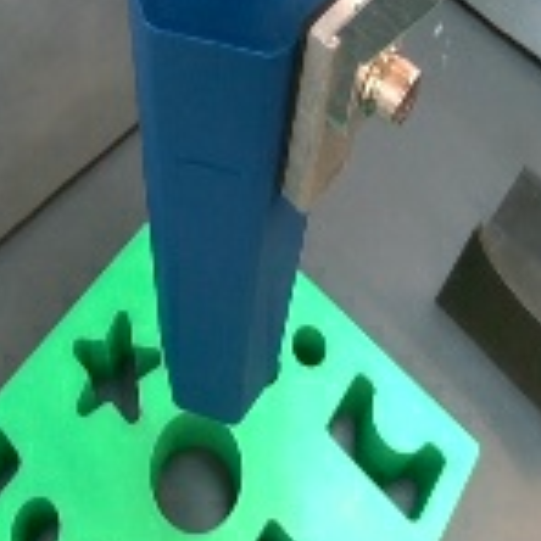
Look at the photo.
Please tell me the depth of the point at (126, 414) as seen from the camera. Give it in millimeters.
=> 383 mm from the camera.
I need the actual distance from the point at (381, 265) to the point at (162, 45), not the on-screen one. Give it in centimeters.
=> Just about 36.2 cm.
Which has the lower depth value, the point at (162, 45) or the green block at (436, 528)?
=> the point at (162, 45)
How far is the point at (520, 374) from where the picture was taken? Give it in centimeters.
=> 42.1 cm from the camera.
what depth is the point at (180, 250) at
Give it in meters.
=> 0.156 m from the camera.
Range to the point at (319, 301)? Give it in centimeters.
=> About 38.1 cm.
